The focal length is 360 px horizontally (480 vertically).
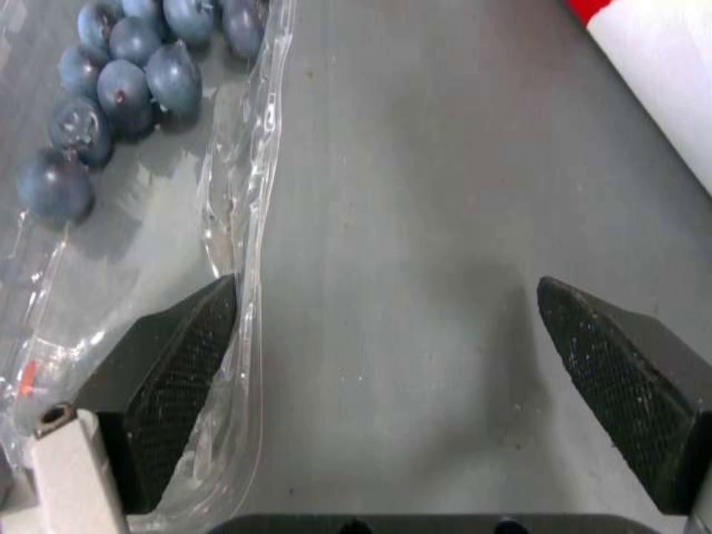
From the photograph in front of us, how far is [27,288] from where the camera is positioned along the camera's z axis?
0.128 m

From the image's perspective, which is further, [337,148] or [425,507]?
[337,148]

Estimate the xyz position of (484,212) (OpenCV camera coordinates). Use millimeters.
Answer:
(54, -18, 153)

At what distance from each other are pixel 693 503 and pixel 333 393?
3.68 inches

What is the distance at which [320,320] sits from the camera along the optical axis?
0.440 ft

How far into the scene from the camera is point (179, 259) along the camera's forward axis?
136 millimetres

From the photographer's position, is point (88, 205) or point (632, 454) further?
point (88, 205)

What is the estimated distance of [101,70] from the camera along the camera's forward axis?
14.6 cm

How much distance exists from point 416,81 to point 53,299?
164 millimetres

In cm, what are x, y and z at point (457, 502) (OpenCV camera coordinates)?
(3.3, 5.7, 11.8)

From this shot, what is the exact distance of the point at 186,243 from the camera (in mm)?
138

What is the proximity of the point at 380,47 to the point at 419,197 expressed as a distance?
2.67 inches

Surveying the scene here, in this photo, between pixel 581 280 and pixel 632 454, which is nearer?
pixel 632 454

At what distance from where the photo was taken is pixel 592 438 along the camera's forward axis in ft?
0.415

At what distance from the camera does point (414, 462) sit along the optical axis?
4.75 inches

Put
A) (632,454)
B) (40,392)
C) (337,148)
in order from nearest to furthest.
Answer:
(632,454) → (40,392) → (337,148)

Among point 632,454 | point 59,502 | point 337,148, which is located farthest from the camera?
point 337,148

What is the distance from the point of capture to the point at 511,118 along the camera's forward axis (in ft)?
0.555

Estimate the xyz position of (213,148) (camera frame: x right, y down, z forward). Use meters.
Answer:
(-0.062, -0.039, 0.153)

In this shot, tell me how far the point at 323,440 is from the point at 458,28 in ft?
0.542

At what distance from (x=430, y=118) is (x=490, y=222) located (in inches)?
1.83

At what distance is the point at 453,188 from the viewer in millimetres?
155

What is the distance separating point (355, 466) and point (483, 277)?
7.3 centimetres
